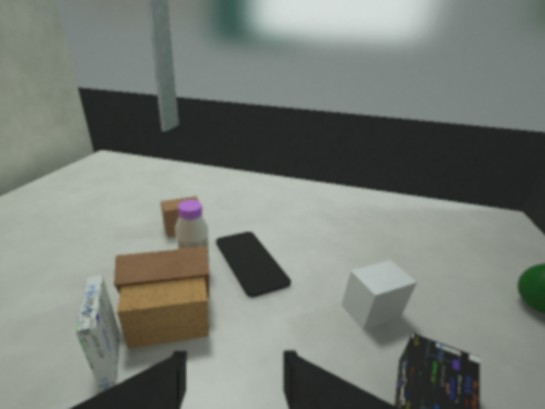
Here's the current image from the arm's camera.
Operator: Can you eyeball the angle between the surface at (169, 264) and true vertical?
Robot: roughly 68°
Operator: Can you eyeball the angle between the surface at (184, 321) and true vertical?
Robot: roughly 0°
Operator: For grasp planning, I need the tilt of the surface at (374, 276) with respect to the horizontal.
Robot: roughly 0°
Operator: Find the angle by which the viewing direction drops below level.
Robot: roughly 28°
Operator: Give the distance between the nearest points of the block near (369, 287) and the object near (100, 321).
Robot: roughly 27.8 cm
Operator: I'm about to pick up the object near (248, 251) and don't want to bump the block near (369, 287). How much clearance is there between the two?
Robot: roughly 7.2 cm
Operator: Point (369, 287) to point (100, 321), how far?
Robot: roughly 28.3 cm
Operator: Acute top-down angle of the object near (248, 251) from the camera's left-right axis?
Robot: roughly 62°
